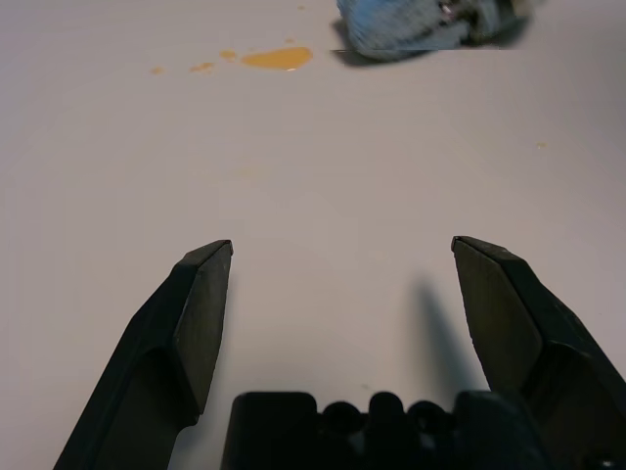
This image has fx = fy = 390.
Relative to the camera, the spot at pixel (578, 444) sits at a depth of 7.4 centimeters.
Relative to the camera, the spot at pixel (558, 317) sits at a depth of 8.4 centimeters.
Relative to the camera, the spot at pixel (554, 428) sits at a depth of 7.9 centimeters.
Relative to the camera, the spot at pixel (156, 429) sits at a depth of 7.5 centimeters.
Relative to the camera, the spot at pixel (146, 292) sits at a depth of 16.5 centimeters.
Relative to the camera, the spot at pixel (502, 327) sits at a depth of 9.6 centimeters.
